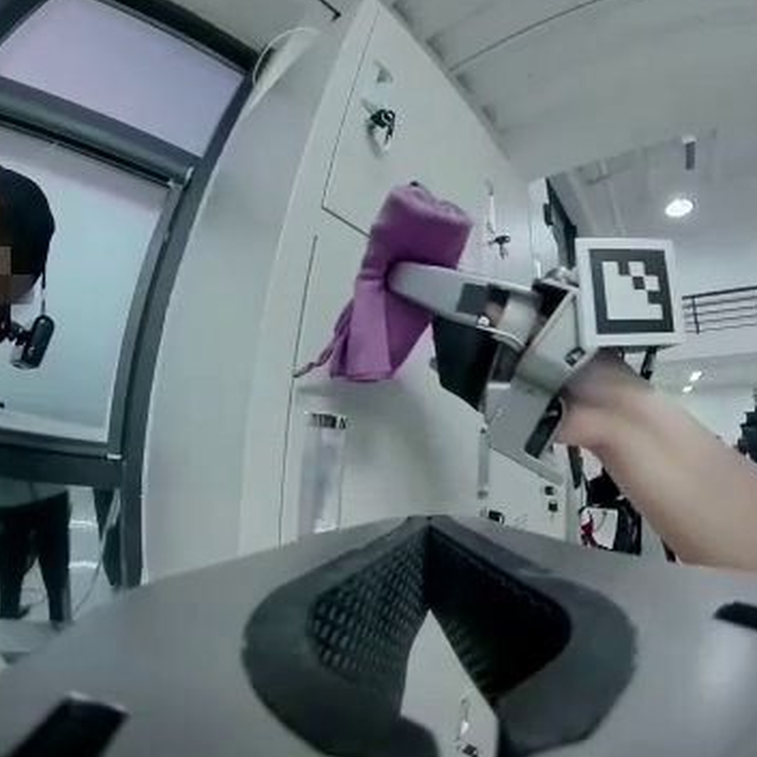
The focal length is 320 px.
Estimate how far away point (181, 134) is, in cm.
75.0
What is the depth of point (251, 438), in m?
0.206
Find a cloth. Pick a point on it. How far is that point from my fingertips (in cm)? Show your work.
Where the fingertips would meet: pixel (447, 509), depth ≈ 11.0 cm
Cloth: pixel (417, 226), depth ≈ 20.4 cm
Ahead = object depth - fingertip depth = 20.4 - 11.0 = 9.4 cm
Right of the fingertips ≈ -1.4 cm
Down from the fingertips ≈ -14.2 cm
Total distance = √(ahead² + right² + down²) = √(9.4² + (-1.4)² + (-14.2)²) = 17.1 cm
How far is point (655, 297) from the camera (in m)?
0.164
